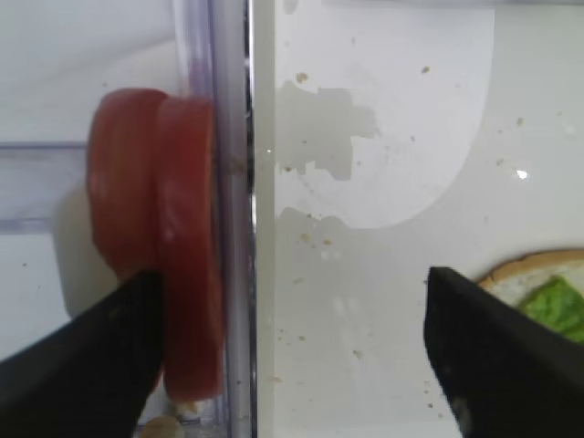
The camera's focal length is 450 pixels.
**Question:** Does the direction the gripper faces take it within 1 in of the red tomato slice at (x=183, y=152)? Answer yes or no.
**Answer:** no

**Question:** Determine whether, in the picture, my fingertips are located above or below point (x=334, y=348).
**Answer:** above

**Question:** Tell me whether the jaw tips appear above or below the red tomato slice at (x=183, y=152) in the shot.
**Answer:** below

